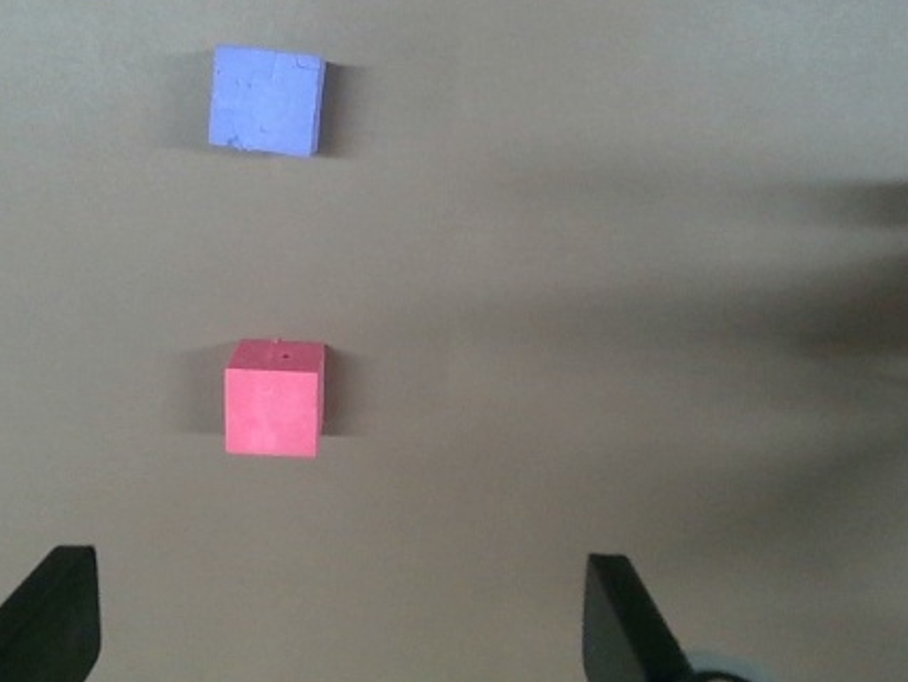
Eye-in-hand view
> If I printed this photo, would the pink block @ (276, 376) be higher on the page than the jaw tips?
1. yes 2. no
1.
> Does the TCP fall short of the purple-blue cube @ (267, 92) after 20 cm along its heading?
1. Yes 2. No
1.
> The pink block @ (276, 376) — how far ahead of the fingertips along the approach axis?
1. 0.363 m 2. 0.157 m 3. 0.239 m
1.
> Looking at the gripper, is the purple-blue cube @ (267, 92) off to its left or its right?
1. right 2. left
2.
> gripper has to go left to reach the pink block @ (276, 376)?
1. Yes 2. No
1.
